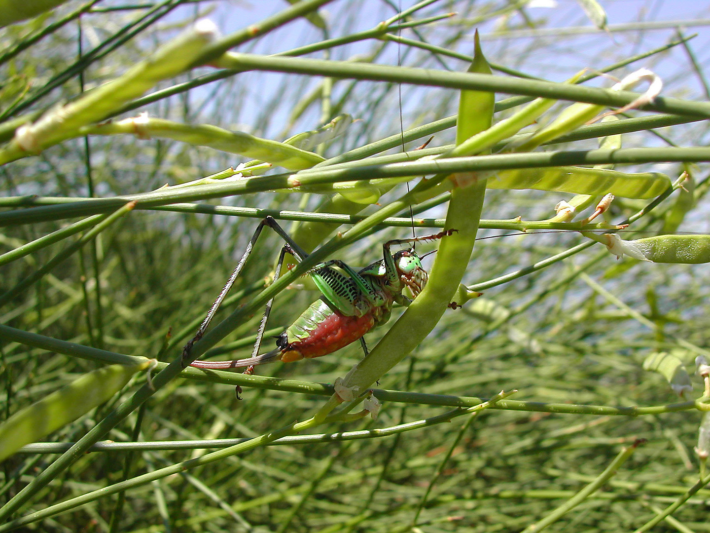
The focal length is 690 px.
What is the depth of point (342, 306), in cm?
15.3
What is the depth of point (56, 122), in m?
0.094
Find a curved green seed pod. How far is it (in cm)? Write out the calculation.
Pixel: (669, 370)
Edges: (650, 355), (692, 389)
Apparent size = √((692 - 650)² + (389 - 355)²) = 54 px
Actual size ≈ 1.3 cm
Distance = focal length × actual size / apparent size = 690 × 1.3 / 54 = 16.6 cm
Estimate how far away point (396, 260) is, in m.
0.167
